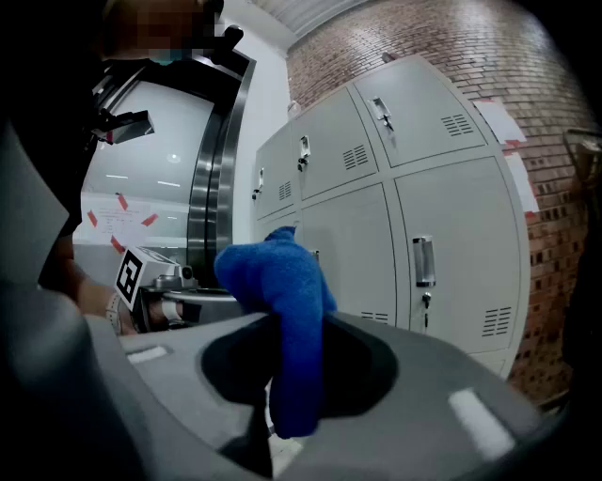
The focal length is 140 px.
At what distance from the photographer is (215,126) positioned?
756 millimetres

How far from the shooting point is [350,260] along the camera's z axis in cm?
35.6

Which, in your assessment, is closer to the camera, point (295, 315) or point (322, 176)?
point (295, 315)

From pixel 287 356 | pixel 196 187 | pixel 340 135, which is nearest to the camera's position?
pixel 287 356

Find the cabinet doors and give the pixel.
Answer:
[442, 243]

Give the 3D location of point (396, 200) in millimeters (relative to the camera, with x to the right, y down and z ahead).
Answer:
(218, -92, 287)

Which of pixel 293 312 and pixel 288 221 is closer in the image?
pixel 293 312

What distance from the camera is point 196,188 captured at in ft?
2.189

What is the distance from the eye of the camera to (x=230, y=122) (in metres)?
0.644

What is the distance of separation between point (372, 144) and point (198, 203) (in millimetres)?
845

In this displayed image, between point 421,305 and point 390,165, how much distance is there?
33.3 centimetres

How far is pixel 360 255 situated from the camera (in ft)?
1.112

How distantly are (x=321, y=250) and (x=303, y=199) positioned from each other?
0.614 ft

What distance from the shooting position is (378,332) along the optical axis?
0.061 m

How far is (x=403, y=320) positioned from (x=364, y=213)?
10.78 inches

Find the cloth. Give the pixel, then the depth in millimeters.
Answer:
[282, 310], 85 millimeters

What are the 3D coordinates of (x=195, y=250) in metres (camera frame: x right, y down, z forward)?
(-0.556, 0.053, 0.635)

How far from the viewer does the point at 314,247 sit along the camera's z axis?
43.4cm

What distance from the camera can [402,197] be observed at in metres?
0.278
